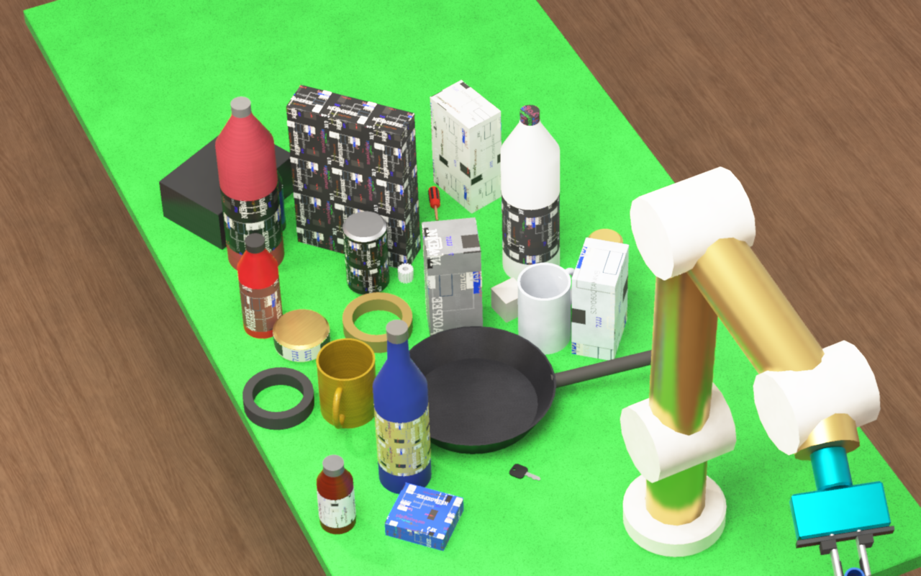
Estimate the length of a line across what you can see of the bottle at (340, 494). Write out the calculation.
True size ≈ 5.1 cm
Opposite edges: (317, 496), (354, 493)
Apparent size = √((354 - 317)² + (496 - 493)²) = 37 px
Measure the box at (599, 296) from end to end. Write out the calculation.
True size ≈ 18.0 cm
Opposite edges: (598, 358), (601, 240)
Apparent size = √((601 - 598)² + (358 - 240)²) = 118 px
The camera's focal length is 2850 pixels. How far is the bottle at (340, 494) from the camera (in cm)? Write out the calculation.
Distance = focal length × true size / apparent size = 2850 × 5.1 / 37 = 392.8 cm
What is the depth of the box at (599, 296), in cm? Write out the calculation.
Distance = focal length × true size / apparent size = 2850 × 18.0 / 118 = 434.7 cm
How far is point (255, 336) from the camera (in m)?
4.294
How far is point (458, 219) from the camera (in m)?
4.200
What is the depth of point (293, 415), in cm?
414.9
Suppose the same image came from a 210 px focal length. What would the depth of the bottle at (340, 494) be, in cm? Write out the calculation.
Distance = focal length × true size / apparent size = 210 × 5.1 / 37 = 28.9 cm
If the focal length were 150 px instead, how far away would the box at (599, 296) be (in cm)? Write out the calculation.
Distance = focal length × true size / apparent size = 150 × 18.0 / 118 = 22.9 cm
